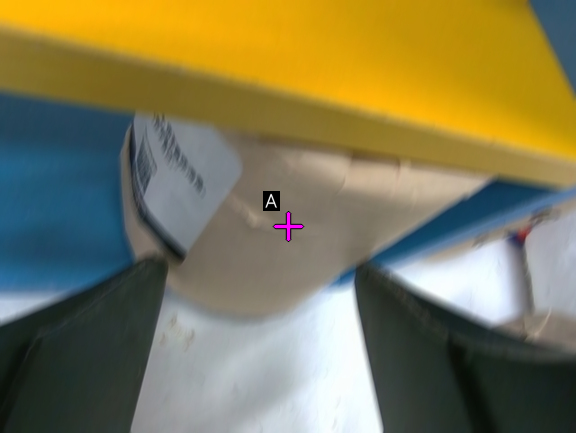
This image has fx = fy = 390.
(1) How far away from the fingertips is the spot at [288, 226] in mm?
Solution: roughly 54 millimeters
